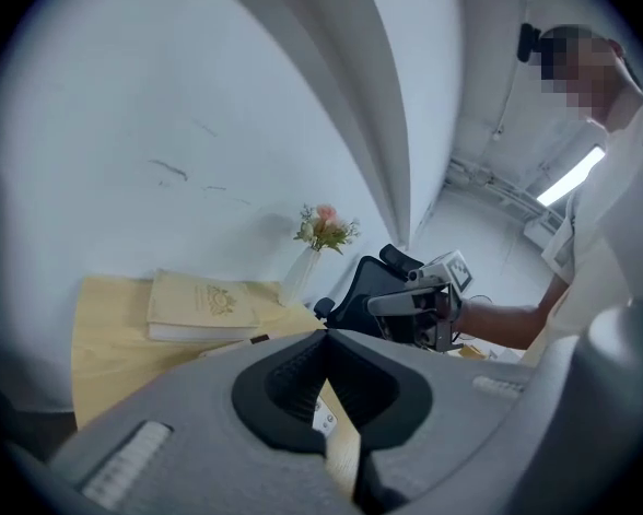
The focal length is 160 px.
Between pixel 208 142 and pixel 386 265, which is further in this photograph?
pixel 386 265

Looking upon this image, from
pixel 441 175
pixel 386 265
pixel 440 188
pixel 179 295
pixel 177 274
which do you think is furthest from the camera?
pixel 440 188

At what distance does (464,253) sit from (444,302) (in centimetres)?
300.3

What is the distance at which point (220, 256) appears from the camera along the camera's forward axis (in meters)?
0.417

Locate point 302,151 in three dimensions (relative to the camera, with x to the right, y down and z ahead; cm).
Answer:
(-5.8, -30.6, 42.5)

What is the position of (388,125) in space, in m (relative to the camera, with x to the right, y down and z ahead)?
(0.247, -0.493, 0.483)

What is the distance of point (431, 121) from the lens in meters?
0.592

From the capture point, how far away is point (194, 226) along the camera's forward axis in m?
0.326

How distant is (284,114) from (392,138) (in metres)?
0.454

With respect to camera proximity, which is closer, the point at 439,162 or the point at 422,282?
the point at 422,282

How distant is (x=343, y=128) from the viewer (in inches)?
18.68

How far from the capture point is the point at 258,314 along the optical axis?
436 millimetres

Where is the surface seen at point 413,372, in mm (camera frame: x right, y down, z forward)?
(39, 50, 58)

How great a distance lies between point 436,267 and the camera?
22.7cm

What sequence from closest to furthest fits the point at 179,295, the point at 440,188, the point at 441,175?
1. the point at 179,295
2. the point at 441,175
3. the point at 440,188

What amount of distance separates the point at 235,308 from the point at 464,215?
3419mm

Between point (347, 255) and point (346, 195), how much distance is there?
0.451 meters

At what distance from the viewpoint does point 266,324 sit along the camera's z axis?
418mm

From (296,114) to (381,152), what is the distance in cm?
51.2

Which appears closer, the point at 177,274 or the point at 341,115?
the point at 177,274

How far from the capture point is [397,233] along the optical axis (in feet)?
6.298

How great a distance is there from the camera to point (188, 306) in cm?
26.4

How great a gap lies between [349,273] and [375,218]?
0.473 metres
